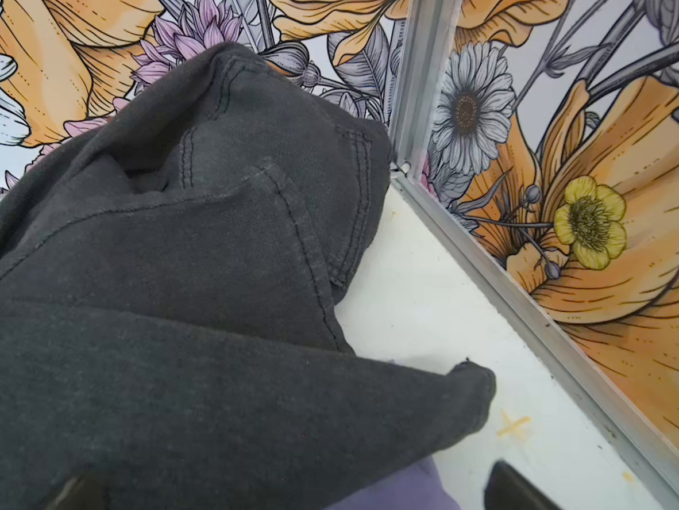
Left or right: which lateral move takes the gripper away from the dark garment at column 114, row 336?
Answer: right
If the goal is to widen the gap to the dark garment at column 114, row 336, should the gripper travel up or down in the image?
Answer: down
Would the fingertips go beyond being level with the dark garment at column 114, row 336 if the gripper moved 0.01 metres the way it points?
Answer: no
